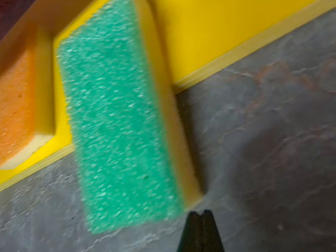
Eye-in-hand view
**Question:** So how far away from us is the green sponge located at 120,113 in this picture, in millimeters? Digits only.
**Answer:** 125

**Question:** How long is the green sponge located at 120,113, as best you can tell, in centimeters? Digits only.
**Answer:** 11.4

